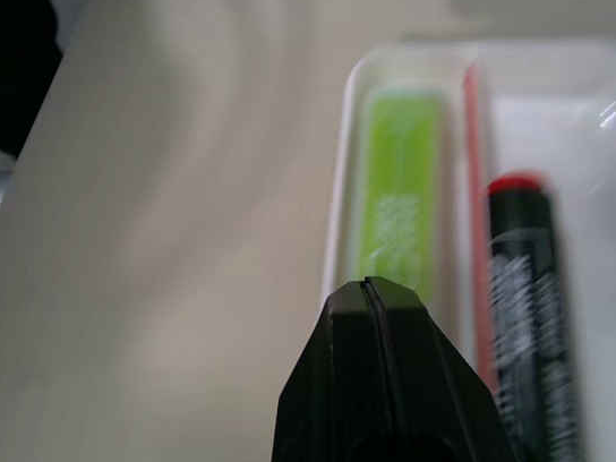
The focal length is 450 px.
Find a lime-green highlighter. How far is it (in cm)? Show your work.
Pixel: (402, 131)
Edges: (358, 194), (437, 198)
Size in pixels = √((437 − 358)² + (198 − 194)²) = 79 px
True size ≈ 2.1 cm
Depth = focal length × true size / size in pixels = 450 × 2.1 / 79 = 12.0 cm
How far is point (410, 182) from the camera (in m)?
0.118
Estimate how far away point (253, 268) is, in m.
0.129
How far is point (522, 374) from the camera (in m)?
0.094
